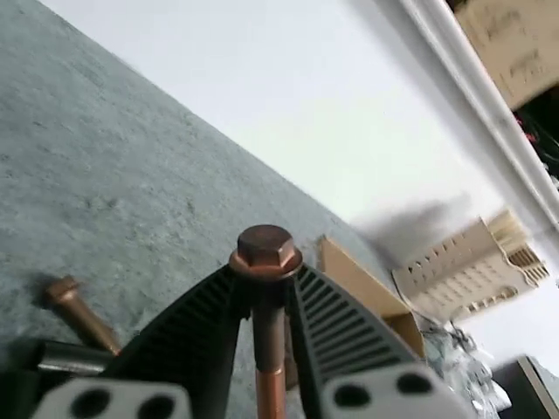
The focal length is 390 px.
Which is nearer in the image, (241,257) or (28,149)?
(241,257)

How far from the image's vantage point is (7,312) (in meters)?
0.184

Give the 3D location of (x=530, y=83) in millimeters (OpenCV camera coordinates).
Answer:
(345, -174, 541)

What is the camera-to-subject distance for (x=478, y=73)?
463 millimetres

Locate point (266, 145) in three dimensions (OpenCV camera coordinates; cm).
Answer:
(-1.6, -8.2, 50.1)

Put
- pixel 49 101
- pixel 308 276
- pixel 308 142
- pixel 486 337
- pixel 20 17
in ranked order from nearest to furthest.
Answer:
pixel 308 276
pixel 49 101
pixel 20 17
pixel 308 142
pixel 486 337

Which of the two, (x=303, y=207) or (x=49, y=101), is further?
(x=303, y=207)

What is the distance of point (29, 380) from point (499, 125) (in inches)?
22.49

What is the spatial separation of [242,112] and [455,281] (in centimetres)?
40.1

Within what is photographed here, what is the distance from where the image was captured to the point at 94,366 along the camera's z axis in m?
0.185

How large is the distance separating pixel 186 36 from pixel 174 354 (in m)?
0.381

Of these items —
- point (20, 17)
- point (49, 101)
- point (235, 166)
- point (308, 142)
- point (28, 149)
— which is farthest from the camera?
point (308, 142)

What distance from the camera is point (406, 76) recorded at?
1.536ft

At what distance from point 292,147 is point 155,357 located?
1.452ft

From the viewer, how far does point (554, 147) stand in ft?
2.232

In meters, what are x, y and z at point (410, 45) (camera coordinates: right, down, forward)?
(0.146, -0.184, 0.442)

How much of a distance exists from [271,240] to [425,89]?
447mm

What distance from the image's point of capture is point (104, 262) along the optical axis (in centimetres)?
24.0

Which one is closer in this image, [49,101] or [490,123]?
[49,101]

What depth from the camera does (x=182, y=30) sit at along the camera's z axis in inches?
15.52

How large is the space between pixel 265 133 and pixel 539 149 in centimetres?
50.1

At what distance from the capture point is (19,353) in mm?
177

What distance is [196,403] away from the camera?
0.243ft
